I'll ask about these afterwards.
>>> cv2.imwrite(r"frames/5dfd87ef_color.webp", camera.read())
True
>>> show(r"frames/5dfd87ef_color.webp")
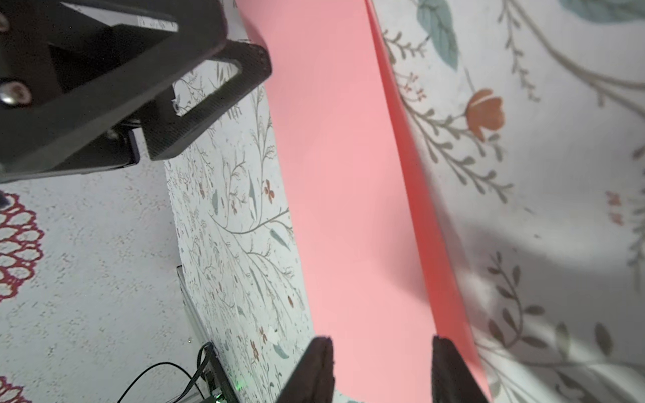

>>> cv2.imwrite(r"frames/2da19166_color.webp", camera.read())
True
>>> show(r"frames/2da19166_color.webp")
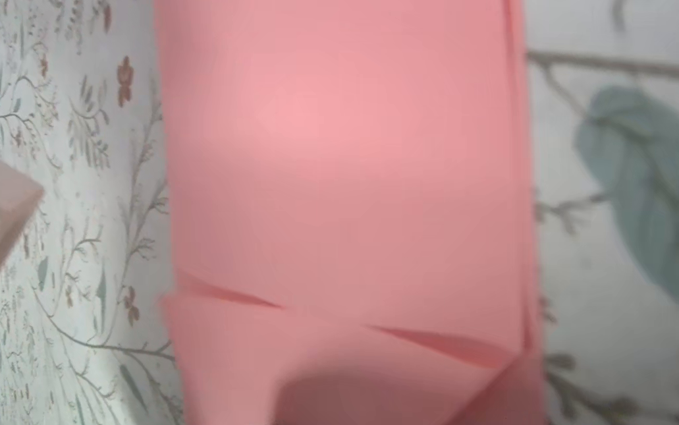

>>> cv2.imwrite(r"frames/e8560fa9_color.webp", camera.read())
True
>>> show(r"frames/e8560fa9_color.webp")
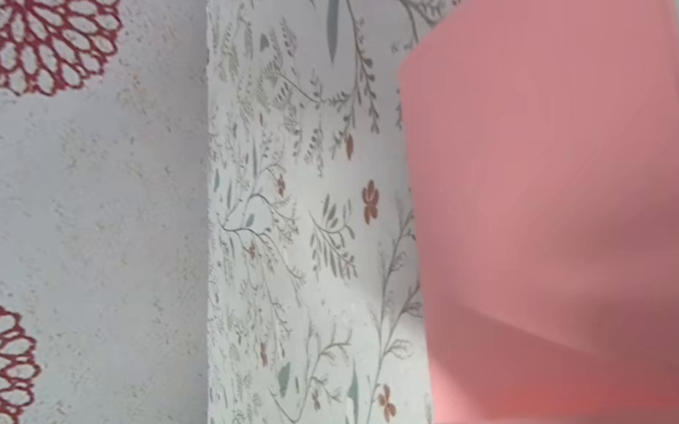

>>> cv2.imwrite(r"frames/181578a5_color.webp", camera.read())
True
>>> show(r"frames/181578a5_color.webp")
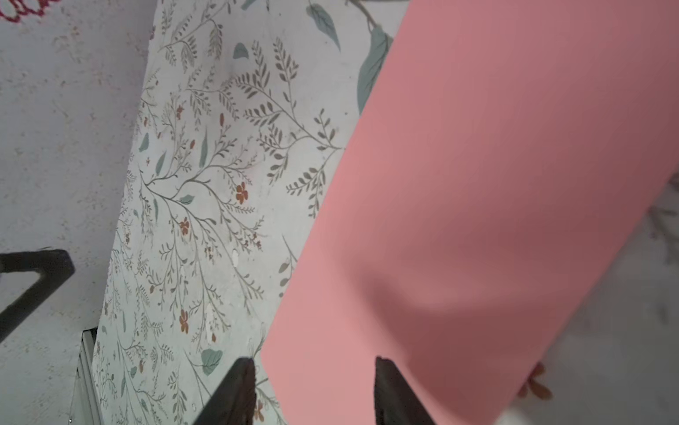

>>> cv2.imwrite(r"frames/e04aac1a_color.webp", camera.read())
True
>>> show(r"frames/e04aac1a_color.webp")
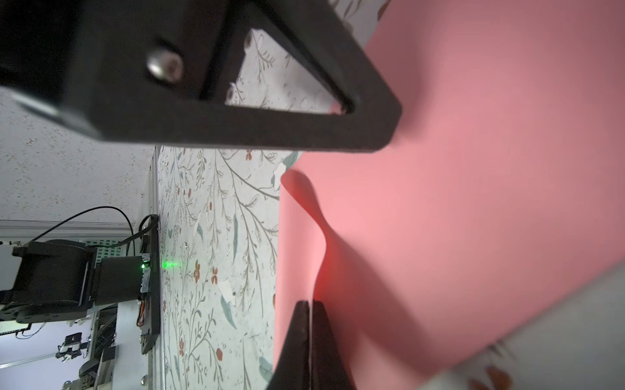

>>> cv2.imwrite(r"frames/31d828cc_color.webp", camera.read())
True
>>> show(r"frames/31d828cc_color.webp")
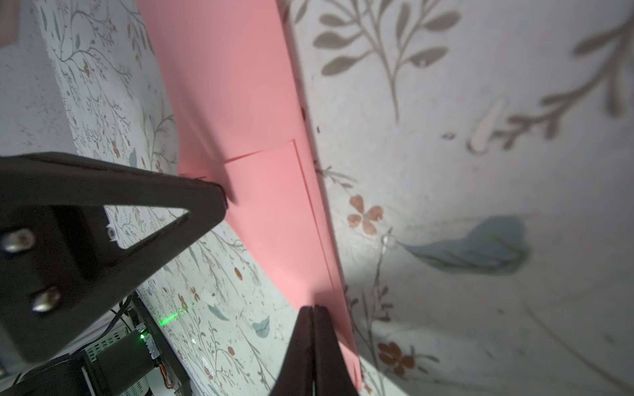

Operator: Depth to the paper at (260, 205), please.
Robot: ~3.9 inches
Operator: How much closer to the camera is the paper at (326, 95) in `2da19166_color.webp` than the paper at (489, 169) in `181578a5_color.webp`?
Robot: 0.8 inches
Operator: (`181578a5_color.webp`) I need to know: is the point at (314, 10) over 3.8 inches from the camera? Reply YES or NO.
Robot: YES
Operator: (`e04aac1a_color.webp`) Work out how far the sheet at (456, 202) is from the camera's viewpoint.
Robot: ~2.5 inches
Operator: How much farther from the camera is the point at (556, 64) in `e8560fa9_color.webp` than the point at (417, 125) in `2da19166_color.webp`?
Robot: 1.7 inches
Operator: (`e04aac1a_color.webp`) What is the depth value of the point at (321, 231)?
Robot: ~4.0 inches
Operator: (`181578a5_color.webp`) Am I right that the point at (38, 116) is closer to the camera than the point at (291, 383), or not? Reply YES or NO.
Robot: NO
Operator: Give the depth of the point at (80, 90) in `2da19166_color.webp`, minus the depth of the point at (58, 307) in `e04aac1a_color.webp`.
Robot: -2.6 inches
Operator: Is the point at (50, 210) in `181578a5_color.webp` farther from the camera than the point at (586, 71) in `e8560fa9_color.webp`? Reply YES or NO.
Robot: YES
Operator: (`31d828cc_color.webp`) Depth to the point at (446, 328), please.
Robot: ~2.6 inches
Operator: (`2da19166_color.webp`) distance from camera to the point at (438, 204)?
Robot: ~2.8 inches
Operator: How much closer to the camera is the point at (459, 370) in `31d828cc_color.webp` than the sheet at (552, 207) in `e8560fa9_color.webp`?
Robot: 2.0 inches
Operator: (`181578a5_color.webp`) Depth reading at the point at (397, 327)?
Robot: ~4.8 inches
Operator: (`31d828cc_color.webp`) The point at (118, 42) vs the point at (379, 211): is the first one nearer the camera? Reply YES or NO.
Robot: NO
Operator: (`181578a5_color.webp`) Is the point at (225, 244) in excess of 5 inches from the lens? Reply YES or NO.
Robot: YES
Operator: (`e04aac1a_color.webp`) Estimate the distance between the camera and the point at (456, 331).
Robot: ~2.4 inches
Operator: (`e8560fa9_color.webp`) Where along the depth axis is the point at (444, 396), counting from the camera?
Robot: ~6.3 inches
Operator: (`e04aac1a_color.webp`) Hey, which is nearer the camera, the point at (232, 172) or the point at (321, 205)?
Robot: the point at (321, 205)
